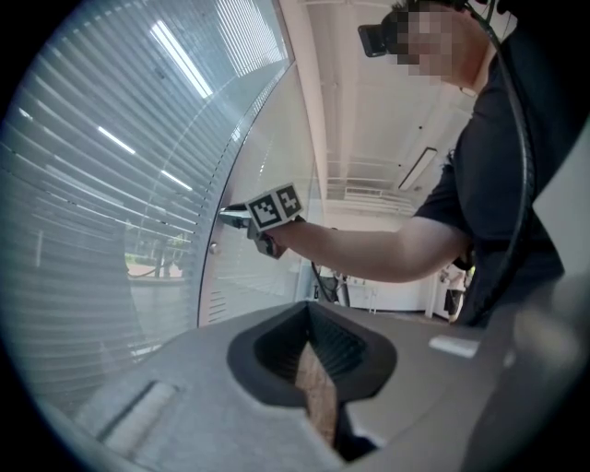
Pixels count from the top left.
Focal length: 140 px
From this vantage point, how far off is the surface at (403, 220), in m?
Roughly 3.286 m from the viewpoint.
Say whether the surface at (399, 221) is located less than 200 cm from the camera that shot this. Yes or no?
no
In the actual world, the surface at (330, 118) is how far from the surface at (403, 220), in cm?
approx 314.7 cm
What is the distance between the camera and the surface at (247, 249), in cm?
Depth: 45.7 cm.
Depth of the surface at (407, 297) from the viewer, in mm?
2716 mm from the camera.
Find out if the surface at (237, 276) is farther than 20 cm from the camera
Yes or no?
yes
